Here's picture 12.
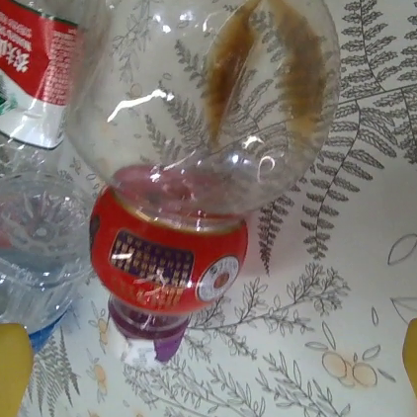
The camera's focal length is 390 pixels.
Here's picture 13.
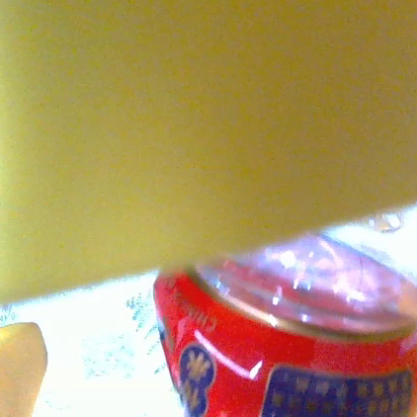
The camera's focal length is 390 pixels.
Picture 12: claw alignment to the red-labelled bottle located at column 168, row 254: left 0.6 inches, then up 0.3 inches
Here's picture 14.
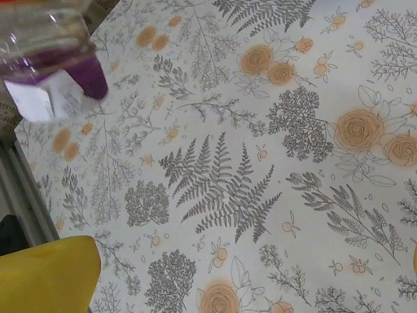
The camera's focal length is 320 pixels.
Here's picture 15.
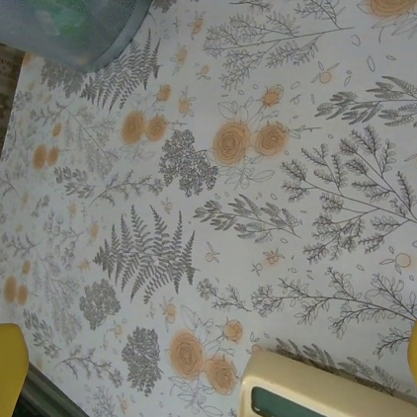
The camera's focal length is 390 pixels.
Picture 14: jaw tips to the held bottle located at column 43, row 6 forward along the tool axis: 1.1 inches
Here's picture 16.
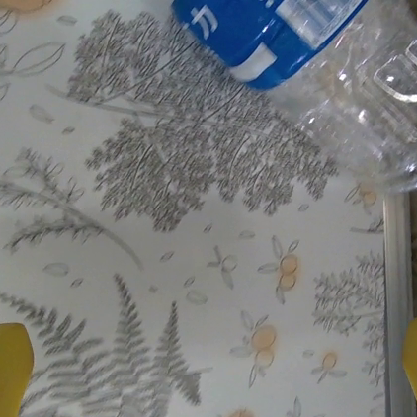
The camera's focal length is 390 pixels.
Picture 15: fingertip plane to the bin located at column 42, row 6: 14.6 inches
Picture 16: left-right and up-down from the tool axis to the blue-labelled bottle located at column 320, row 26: right 1.3 inches, then up 2.7 inches
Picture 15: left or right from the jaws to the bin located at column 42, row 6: left
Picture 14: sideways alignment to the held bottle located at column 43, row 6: left 2.4 inches
